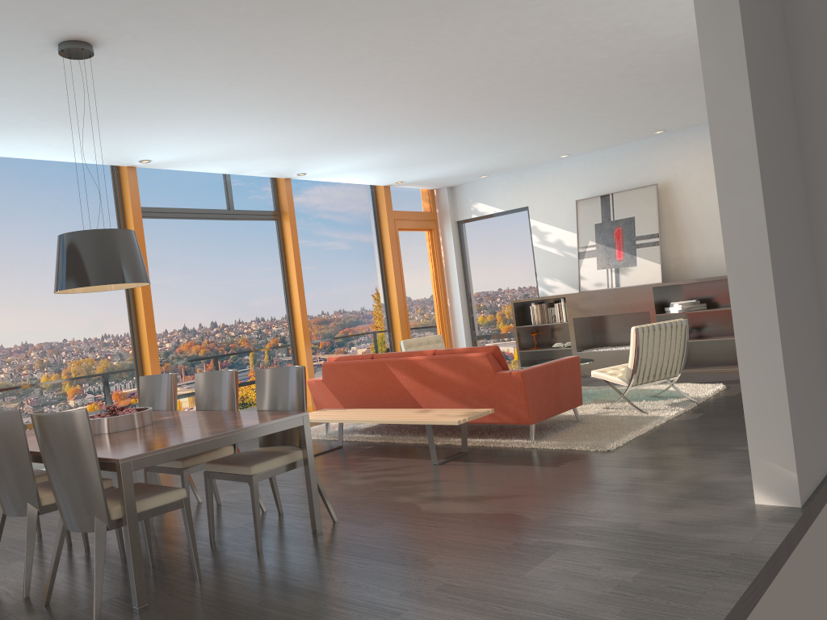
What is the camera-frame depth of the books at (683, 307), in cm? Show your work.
Edges: (664, 308), (706, 304)
True span parallel to the image plane ≈ 53.7 cm
Span in the image = √((706 − 664)² + (308 − 304)²) = 42 px
Focal length ≈ 720 px
Depth = focal length × true span ÷ span in the image = 720 × 53.7 ÷ 42 = 920.6 cm
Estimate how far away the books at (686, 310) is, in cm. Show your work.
Edges: (665, 311), (706, 308)
True span parallel to the image plane ≈ 52.3 cm
Span in the image = √((706 − 665)² + (311 − 308)²) = 41 px
Depth = focal length × true span ÷ span in the image = 720 × 52.3 ÷ 41 = 918.4 cm
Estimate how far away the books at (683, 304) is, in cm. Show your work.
Edges: (670, 303), (701, 303)
True span parallel to the image plane ≈ 40.3 cm
Span in the image = 701 − 670 = 31 px
Depth = focal length × true span ÷ span in the image = 720 × 40.3 ÷ 31 = 936.0 cm
